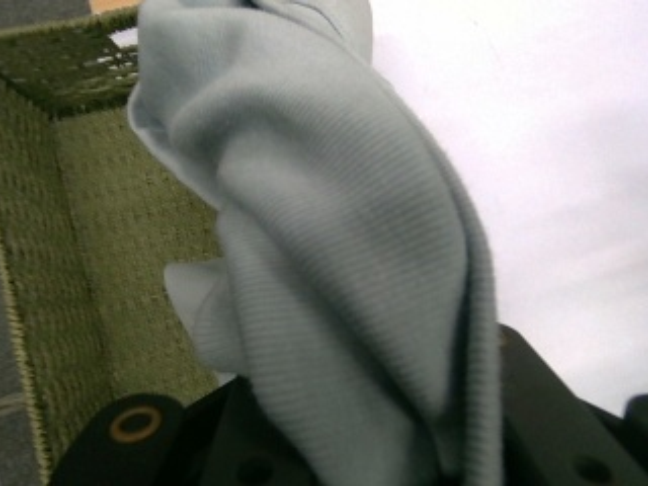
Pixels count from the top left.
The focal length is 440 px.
The point at x=122, y=304 and the point at x=442, y=466: which of them is farther from the lens?
point at x=122, y=304
Kindly provide the distance between the point at x=442, y=466 and the point at x=116, y=126. Measure in centimeters. Just the number.
40.1
Given the point at x=300, y=65 and the point at x=640, y=260, return the one farther from the camera.
point at x=640, y=260
Give the depth of the point at x=572, y=369 relative to the camera. Measure in centimeters. Just the number.
41.0
